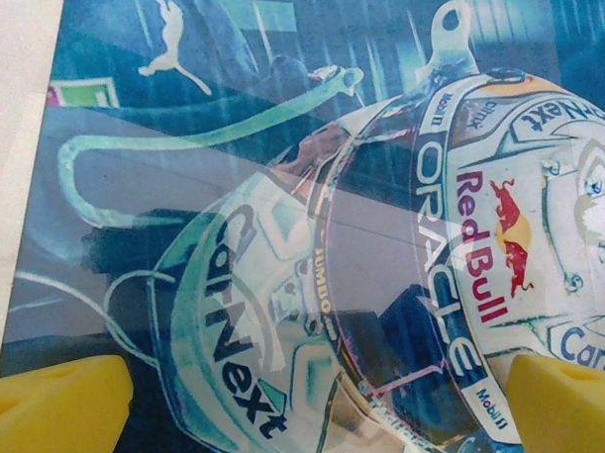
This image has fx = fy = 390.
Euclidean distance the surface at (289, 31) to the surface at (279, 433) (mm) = 112
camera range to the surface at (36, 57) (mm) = 92
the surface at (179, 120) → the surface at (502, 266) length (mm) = 112
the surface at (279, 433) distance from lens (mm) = 102
